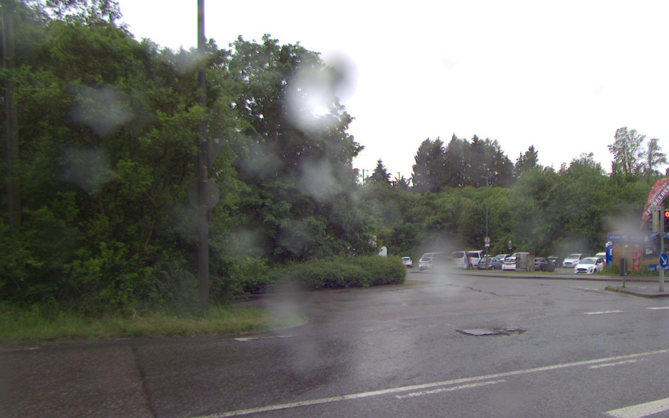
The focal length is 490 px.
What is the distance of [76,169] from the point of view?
31.7 ft

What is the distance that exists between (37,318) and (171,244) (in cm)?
270

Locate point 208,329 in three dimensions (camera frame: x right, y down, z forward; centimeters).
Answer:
(-219, 204, 884)

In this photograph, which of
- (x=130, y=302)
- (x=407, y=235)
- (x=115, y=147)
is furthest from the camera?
(x=407, y=235)

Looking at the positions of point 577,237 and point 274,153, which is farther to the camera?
point 577,237

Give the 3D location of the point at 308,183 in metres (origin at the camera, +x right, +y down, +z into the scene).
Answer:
(-1.27, -1.22, 25.82)

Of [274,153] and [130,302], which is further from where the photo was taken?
[274,153]

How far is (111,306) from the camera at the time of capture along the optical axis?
9.14 m

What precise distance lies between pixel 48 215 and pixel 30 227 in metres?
0.88

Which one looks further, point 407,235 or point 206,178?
point 407,235

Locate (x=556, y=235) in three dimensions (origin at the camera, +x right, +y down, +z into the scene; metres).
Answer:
(26.73, 2.94, 57.09)

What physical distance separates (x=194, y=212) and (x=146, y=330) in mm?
2507

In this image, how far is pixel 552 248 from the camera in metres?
58.2

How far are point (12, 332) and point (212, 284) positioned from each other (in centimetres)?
353

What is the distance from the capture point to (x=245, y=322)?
30.9ft

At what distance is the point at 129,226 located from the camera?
9.34 meters

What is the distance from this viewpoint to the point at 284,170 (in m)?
25.3

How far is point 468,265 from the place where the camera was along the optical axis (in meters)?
46.4

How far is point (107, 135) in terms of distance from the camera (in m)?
9.80

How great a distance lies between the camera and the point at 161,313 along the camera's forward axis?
898 cm

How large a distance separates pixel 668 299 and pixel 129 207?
15.3 m

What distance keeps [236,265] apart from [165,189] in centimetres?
213

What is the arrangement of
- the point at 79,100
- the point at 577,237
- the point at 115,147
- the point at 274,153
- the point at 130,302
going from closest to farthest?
the point at 79,100
the point at 130,302
the point at 115,147
the point at 274,153
the point at 577,237
